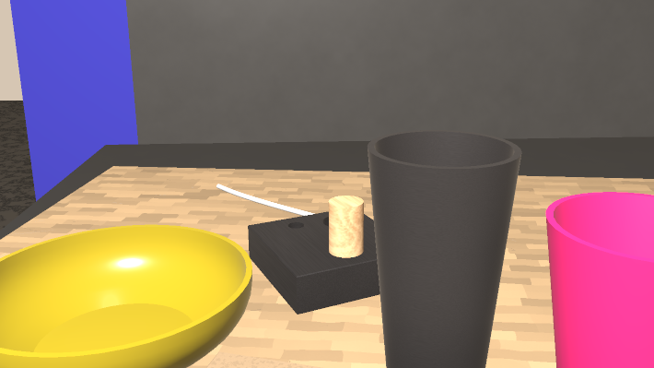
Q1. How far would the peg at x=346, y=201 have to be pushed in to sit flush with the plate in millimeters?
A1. about 31 mm

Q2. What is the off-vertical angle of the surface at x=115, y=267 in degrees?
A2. about 41 deg

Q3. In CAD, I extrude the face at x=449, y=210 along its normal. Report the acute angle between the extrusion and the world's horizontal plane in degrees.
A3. about 5 deg

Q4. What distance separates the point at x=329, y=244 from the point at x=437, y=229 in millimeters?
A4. about 134 mm

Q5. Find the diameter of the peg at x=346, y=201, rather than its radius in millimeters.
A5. about 20 mm

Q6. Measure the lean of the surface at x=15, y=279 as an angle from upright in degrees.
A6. about 19 deg

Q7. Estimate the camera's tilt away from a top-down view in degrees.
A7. about 72 deg

